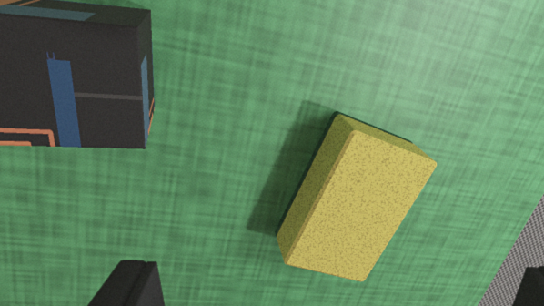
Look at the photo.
**Is the sponge at <351, 198> less than 10 centimeters from the gripper's fingertips? (Y/N)**
N

**does the gripper need to shift left to line up with the box at <75, 74>
(Y/N)**
Y

**Given the gripper's current pointing direction, how far ahead of the fingertips is the box at <75, 74>?**
Estimated 11.8 centimeters.

**In the image, to point at the box at <75, 74>, up or down for the end effector?**
Shift up.

**Is the gripper currently to the right of the point at <140, 235>, so that it must move left? (Y/N)**
Y

